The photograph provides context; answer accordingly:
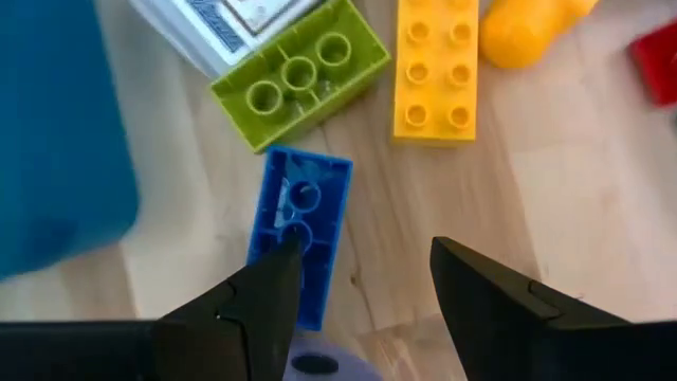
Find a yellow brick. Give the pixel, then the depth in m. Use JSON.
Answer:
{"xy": [434, 69], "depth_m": 0.131}

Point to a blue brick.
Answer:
[307,264]

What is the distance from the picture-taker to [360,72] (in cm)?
13.1

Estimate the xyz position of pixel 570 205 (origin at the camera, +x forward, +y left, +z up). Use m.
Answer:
(0.149, -0.101, -0.005)

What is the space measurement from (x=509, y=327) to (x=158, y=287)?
0.140 m

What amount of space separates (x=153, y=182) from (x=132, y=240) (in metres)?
0.027

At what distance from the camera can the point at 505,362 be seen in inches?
2.68

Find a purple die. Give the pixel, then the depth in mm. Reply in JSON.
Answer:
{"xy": [316, 364], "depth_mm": 114}

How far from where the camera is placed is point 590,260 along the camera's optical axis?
14.8 cm

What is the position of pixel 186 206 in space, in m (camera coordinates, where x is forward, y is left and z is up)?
(0.149, 0.067, -0.006)

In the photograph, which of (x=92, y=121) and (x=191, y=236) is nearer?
(x=92, y=121)

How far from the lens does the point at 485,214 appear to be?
5.87 inches

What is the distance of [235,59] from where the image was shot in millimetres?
134

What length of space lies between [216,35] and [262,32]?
0.019 m

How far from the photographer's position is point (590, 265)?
0.487 ft

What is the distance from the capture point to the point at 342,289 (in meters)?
0.148

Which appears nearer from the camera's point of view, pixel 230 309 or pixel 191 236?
pixel 230 309

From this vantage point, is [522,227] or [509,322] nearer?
[509,322]

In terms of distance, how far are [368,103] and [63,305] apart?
0.160 meters

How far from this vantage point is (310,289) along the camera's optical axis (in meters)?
0.128

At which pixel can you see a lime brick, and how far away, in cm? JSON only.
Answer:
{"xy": [302, 73], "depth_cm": 13.3}
